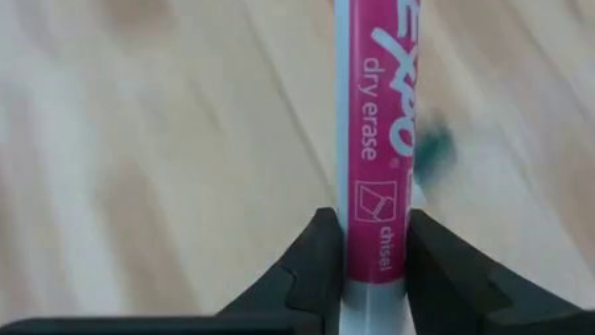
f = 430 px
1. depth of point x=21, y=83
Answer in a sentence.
In camera coordinates, point x=21, y=83 has a depth of 11.2 inches.
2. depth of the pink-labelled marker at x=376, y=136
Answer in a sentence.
In camera coordinates, the pink-labelled marker at x=376, y=136 has a depth of 3.2 inches.
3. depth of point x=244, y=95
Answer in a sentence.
In camera coordinates, point x=244, y=95 has a depth of 9.2 inches.
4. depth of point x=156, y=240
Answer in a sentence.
In camera coordinates, point x=156, y=240 has a depth of 9.4 inches.
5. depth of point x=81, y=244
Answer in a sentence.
In camera coordinates, point x=81, y=244 has a depth of 10.0 inches.
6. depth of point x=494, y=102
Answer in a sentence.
In camera coordinates, point x=494, y=102 has a depth of 7.6 inches.
